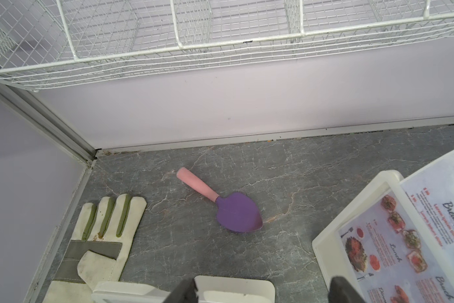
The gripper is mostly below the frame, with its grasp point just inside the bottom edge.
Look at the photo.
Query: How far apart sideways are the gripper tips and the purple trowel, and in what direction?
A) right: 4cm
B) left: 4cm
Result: B)
